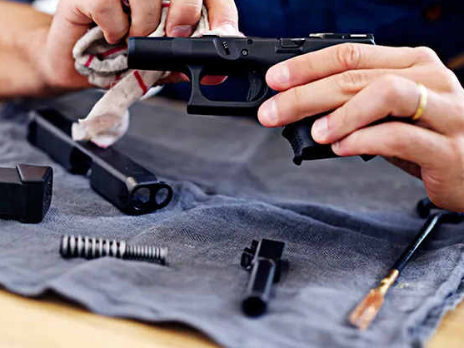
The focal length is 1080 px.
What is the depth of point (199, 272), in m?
0.669
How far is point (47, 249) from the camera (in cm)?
67.1
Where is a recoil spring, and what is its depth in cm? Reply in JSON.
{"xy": [110, 250], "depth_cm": 66.8}
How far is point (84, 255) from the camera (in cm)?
66.4
